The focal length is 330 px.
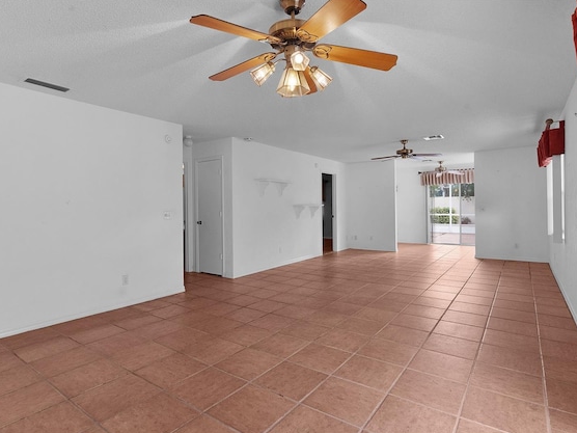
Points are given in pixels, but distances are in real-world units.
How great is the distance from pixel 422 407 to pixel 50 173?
395 centimetres

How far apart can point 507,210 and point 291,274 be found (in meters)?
5.04

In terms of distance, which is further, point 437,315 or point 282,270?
point 282,270

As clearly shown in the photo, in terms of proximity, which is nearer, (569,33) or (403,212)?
(569,33)

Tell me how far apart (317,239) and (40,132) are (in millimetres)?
5806

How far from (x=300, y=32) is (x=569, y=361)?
121 inches

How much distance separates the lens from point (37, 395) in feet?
7.02

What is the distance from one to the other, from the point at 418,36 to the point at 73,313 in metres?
4.23

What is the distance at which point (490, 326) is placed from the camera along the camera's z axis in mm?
3252

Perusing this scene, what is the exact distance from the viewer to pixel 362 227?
358 inches

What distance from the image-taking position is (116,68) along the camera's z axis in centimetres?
281

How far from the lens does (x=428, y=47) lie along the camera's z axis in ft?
8.25

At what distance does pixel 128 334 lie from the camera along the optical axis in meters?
3.14

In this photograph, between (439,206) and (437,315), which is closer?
(437,315)

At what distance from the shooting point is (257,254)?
19.9 ft

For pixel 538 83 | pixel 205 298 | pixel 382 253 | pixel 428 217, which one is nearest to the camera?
pixel 538 83

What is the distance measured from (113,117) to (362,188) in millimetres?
6598

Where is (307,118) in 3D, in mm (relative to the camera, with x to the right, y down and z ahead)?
(261, -1329, 4455)

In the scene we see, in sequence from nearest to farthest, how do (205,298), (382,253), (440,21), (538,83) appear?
(440,21) < (538,83) < (205,298) < (382,253)

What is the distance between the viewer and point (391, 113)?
14.0 feet

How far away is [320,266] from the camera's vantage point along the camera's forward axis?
6663mm

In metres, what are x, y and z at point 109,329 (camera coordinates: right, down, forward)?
(-1.81, 1.14, 3.27)

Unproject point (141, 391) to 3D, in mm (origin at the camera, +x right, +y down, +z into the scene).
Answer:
(-976, 1166, 2153)
